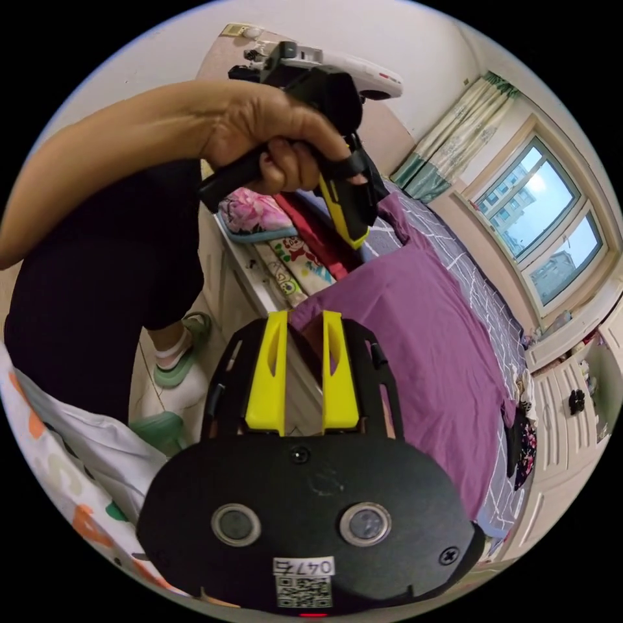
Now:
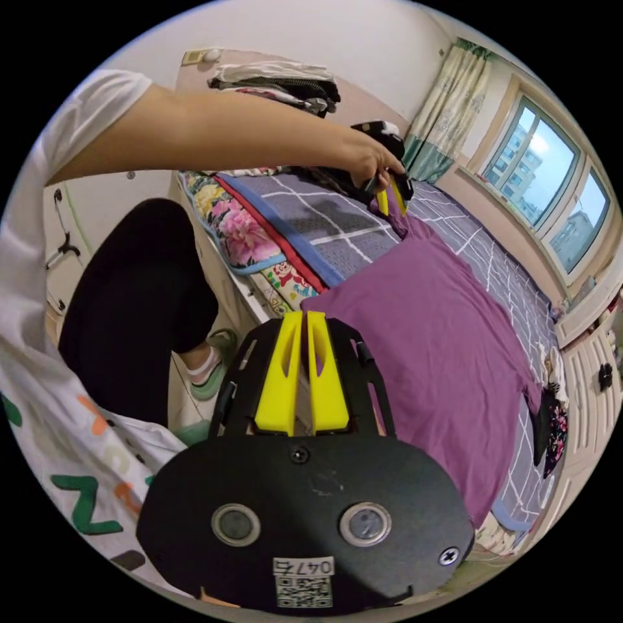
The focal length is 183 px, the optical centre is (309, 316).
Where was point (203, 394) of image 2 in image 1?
[168, 380]
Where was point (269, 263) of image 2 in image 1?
[278, 234]
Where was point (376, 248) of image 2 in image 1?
[383, 247]
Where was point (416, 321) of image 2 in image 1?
[421, 322]
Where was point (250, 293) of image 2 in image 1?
[249, 266]
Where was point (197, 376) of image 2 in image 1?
[165, 360]
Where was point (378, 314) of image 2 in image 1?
[391, 307]
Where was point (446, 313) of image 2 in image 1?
[442, 320]
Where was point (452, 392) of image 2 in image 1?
[452, 396]
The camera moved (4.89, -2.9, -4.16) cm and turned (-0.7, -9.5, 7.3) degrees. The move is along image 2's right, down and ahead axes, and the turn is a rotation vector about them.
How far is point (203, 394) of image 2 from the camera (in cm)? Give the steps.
In image 1: (168, 380)
Lens distortion: too large to triangulate
Depth by eye: about 56.9 cm
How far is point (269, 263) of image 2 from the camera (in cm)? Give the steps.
In image 1: (278, 234)
Lens distortion: small
With the camera's turn undone = (278, 234) rotated by (0.7, 9.5, -7.3) degrees = (298, 236)
Parallax in x = 298 - 269 = 29 px
Pixels from centre = 298 - 309 = -11 px
Depth = (focal length * move right - pixels from centre * move ahead) / parallax = (183 * 4.89 - (-11) * (-4.16)) / 29 = (894.87 - 45.76) / 29 = 849.11 / 29 = 29.3 cm
